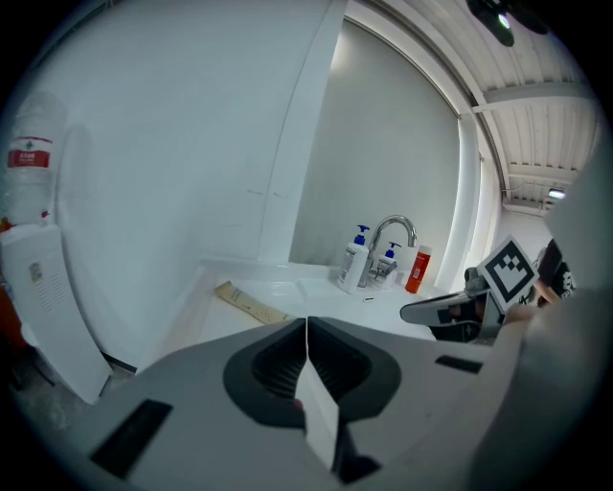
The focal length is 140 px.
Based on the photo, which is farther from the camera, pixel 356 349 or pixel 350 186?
pixel 350 186

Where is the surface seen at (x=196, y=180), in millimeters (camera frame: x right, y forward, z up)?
(-288, 305, 170)

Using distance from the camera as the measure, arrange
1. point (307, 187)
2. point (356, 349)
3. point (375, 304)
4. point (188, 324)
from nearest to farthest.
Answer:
point (356, 349), point (188, 324), point (375, 304), point (307, 187)

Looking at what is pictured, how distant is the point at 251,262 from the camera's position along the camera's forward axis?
0.39m

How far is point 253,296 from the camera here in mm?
322

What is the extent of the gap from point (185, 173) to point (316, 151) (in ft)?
1.48

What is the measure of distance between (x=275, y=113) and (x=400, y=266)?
1014 millimetres

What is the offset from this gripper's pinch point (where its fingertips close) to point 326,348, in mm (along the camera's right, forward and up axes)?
(4, -30, -12)

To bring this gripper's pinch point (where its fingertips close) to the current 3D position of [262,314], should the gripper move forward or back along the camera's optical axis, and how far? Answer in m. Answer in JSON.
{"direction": "forward", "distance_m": 0.153}

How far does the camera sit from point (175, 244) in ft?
1.05

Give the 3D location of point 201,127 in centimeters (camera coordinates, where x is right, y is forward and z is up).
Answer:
(-28.2, 26.9, 31.7)

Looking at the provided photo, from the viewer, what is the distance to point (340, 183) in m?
0.57

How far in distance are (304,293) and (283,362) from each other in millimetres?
311

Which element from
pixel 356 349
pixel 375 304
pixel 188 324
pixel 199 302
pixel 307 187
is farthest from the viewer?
pixel 307 187

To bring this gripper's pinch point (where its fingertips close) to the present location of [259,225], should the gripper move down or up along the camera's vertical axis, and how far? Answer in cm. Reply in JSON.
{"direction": "up", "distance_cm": 10.9}

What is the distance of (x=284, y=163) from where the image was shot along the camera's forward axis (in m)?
0.37

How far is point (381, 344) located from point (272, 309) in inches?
9.97

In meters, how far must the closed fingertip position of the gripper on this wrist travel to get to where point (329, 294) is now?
0.30

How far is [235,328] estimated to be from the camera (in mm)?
219

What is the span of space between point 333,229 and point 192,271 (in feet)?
1.76

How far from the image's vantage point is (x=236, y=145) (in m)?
0.32

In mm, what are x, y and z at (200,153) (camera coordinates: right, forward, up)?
(-279, 290, 241)

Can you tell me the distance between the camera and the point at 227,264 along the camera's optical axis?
14.15 inches

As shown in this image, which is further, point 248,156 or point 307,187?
point 307,187

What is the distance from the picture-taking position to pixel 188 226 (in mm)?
324

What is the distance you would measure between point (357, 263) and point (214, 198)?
43.1cm

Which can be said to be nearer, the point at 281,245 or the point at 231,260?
the point at 231,260
